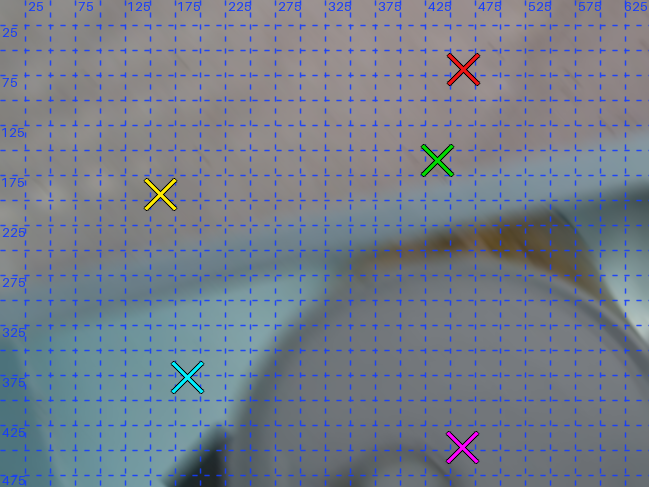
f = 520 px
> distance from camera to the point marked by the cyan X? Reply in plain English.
Along the camera's viewing axis, the point marked by the cyan X is 7.0 inches out.
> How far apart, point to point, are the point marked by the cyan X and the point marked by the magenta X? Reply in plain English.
From the point marked by the cyan X to the point marked by the magenta X it is 4.5 inches.
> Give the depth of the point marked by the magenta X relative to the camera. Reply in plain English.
The z-distance from the camera to the point marked by the magenta X is 3.0 inches.
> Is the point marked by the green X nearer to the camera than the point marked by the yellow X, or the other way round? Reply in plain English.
Between the point marked by the green X and the point marked by the yellow X, the nearer to the camera turns out to be the point marked by the green X.
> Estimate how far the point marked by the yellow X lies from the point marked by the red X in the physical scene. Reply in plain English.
Taking depth into account, the point marked by the red X and the point marked by the yellow X are 3.7 inches apart.
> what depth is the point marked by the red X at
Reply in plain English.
The z-distance from the camera to the point marked by the red X is 5.1 inches.
